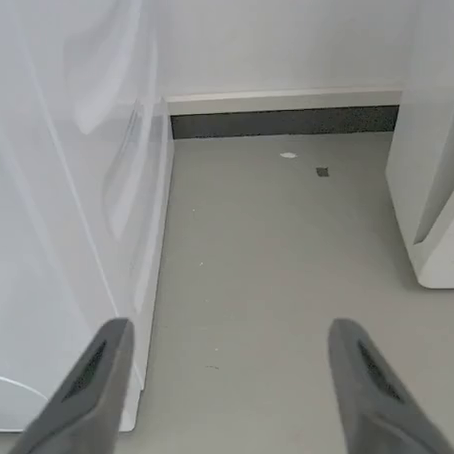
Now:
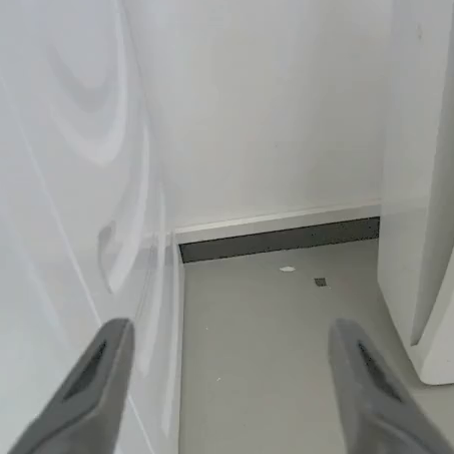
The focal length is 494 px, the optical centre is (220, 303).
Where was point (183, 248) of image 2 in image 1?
[175, 120]
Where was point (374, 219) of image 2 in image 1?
[391, 109]
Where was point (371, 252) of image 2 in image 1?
[383, 145]
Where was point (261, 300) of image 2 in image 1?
[255, 186]
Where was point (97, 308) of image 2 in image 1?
[61, 133]
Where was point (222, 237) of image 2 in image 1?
[220, 112]
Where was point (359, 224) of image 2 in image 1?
[374, 113]
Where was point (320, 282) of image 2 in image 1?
[322, 172]
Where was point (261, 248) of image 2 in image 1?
[261, 130]
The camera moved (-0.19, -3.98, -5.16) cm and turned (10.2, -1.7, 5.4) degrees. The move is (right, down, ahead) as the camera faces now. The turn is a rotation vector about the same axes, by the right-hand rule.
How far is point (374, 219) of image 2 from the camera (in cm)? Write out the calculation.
In image 1: (391, 109)
Lens distortion: small
Corrected for the turn = (391, 109) rotated by (-10.2, 1.7, -5.4) degrees = (384, 188)
Disparity in y = 188 - 219 = -31 px
Pixels from centre = 188 - 303 = -115 px
Depth = (focal length * move down - pixels from centre * move ahead) / disparity = (494 * (-3.98) - (-115) * (-5.16)) / (-31) = (-1966.12 - 593.4) / (-31) = -2559.52 / (-31) = 82.6 cm
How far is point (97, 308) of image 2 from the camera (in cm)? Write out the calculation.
In image 1: (61, 133)
Lens distortion: small
Corrected for the turn = (61, 133) rotated by (-10.2, 1.7, -5.4) degrees = (73, 242)
Disparity in y = 242 - 308 = -66 px
Pixels from centre = 242 - 303 = -61 px
Depth = (focal length * move down - pixels from centre * move ahead) / disparity = (494 * (-3.98) - (-61) * (-5.16)) / (-66) = (-1966.12 - 314.76) / (-66) = -2280.88 / (-66) = 34.6 cm
